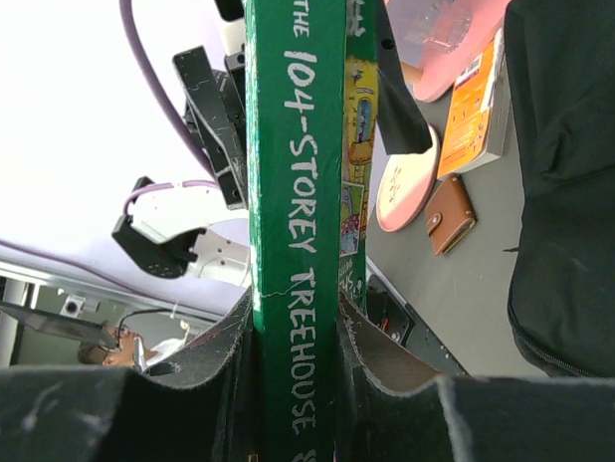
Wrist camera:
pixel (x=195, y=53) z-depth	9.3 in
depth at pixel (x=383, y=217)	30.9 in
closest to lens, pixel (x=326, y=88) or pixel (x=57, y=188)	pixel (x=326, y=88)
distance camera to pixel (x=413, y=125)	7.5 in
